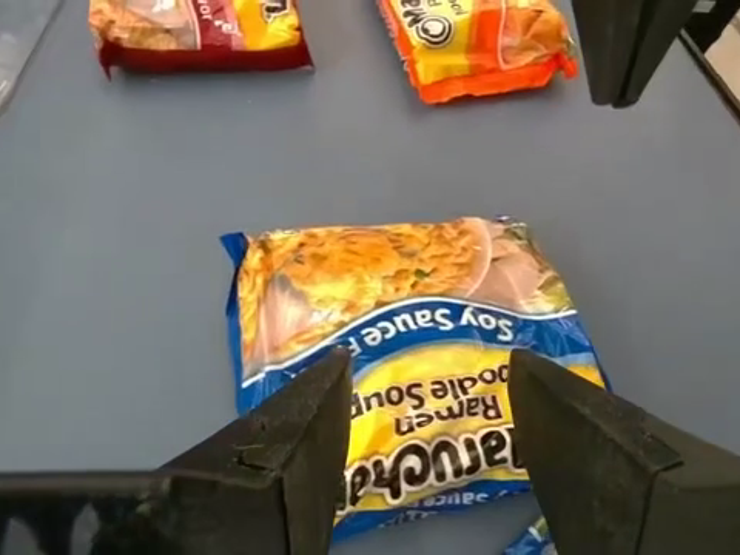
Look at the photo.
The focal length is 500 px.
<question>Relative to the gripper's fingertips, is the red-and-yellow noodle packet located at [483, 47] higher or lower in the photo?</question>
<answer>In the photo, the red-and-yellow noodle packet located at [483, 47] appears higher than the gripper's fingertips.</answer>
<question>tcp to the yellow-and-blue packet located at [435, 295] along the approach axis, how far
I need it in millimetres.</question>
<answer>68 mm along the approach axis.</answer>
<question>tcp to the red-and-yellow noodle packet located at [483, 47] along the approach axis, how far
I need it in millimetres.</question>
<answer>214 mm along the approach axis.</answer>
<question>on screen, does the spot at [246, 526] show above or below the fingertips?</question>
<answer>The spot at [246, 526] appears below the fingertips in the photo.</answer>
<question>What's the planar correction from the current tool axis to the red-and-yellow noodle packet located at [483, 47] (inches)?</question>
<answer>The gripper should go 1.7 in right and 3.3 in up.</answer>
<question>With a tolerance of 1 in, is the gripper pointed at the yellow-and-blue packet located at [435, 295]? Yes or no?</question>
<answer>yes</answer>
